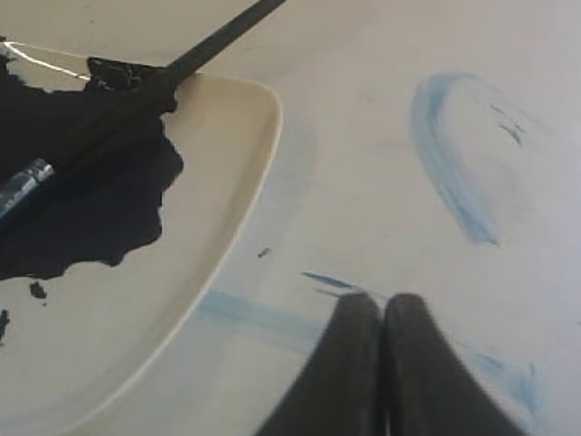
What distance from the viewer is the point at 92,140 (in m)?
0.386

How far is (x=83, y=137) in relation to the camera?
38.6cm

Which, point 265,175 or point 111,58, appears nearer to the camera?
point 265,175

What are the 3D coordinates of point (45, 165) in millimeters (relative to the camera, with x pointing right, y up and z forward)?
(-112, 25, 368)

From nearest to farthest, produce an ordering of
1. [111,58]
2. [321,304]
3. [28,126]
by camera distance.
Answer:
1. [321,304]
2. [28,126]
3. [111,58]

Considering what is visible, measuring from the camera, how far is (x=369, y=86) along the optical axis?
46.1 cm

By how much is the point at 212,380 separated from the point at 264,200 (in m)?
0.107

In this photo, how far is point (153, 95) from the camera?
41.8 cm

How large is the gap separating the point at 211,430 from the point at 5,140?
0.668 feet

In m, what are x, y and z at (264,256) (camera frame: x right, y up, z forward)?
(-0.012, -0.017, 0.352)

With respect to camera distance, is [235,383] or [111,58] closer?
[235,383]

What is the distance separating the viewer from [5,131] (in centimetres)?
41.3

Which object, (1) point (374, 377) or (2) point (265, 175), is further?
(2) point (265, 175)

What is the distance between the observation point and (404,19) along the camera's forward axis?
20.85 inches

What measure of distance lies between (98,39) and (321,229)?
0.229m

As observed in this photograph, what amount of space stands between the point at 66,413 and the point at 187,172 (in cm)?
14.0

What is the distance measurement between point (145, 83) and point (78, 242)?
0.361 ft

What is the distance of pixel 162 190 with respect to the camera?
0.379 meters

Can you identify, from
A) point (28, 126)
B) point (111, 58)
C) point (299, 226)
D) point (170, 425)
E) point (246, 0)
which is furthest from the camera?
point (246, 0)

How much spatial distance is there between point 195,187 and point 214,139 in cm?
3.8

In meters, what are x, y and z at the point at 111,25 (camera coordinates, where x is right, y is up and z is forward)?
(-0.118, 0.128, 0.517)

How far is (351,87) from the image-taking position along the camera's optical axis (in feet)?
1.509

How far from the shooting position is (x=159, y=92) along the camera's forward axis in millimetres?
421
